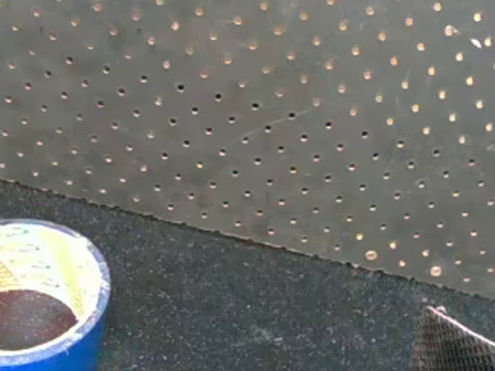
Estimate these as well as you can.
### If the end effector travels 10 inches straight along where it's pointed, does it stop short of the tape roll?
No

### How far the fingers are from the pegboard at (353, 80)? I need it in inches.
roughly 10.5 inches

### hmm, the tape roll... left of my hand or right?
Should be left.

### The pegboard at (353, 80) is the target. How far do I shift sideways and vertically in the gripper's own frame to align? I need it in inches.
The gripper should go 4.0 inches right and 1.3 inches down.

